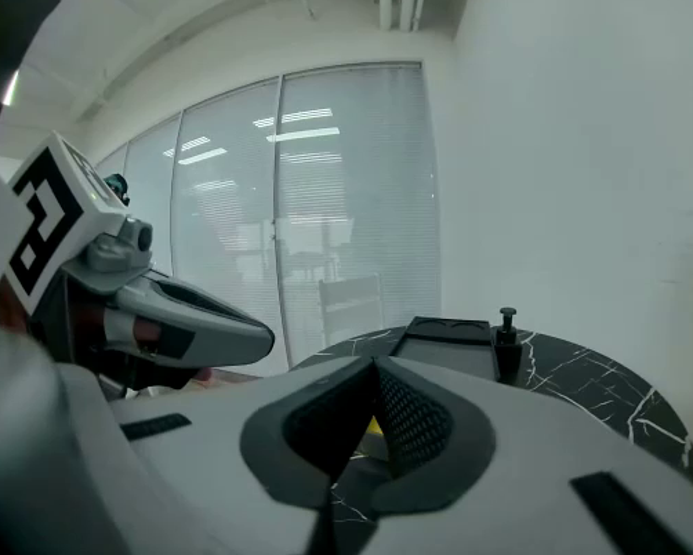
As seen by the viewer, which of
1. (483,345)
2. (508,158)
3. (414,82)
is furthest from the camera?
(414,82)

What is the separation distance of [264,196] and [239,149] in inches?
18.35

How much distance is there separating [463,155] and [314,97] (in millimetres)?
1149

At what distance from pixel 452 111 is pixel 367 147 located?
2.118 feet

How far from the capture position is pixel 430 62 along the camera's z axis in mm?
974

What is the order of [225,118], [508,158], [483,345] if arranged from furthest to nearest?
[225,118] → [508,158] → [483,345]

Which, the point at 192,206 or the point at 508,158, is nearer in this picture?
the point at 508,158

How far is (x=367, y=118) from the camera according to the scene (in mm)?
1177

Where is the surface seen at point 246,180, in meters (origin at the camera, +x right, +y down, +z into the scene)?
(-0.761, -0.697, 1.404)

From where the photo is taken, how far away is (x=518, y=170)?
2.061 feet

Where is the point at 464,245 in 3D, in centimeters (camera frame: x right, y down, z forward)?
(74.2, -19.7, 117.0)

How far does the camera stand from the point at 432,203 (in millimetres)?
1209

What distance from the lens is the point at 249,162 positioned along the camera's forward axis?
4.516 ft

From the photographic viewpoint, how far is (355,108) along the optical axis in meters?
1.18

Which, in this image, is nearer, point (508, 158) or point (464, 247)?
point (508, 158)

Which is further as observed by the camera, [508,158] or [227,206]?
[227,206]

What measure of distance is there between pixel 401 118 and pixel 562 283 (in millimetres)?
1353

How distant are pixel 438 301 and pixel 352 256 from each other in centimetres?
65.4

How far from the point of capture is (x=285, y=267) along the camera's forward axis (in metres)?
1.46

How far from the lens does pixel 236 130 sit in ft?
4.43

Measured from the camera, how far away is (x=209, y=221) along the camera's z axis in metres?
1.52

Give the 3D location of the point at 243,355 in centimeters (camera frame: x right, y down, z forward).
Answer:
(-6.7, 5.1, 13.0)

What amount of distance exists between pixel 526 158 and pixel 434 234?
28.53 inches
